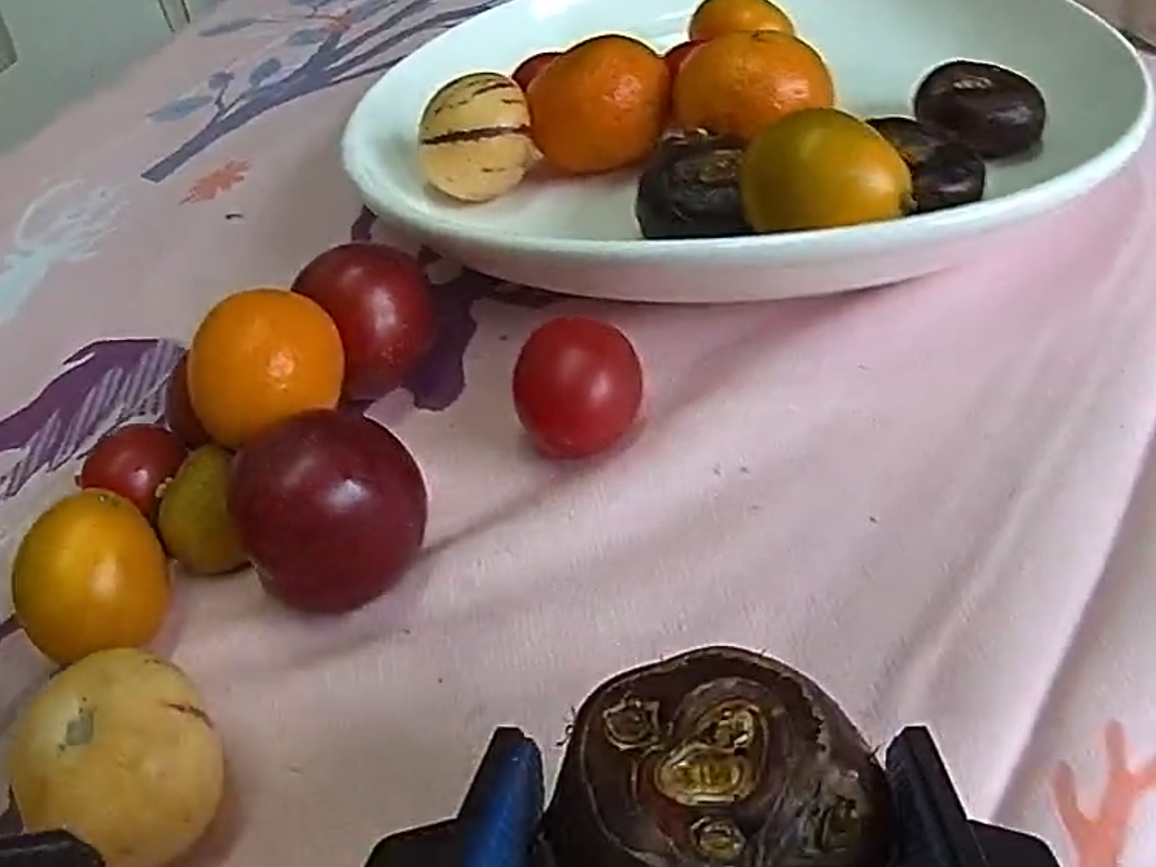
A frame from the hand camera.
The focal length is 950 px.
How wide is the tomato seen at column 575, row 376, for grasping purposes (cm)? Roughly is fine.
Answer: Close to 3cm.
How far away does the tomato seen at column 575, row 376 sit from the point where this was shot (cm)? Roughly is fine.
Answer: 19cm, roughly.
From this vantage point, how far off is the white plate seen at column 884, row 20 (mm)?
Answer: Depth: 340mm.
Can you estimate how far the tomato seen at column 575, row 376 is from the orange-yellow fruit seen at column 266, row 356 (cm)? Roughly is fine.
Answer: About 7cm, straight-line.
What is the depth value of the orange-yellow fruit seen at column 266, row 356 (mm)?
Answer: Around 178mm.
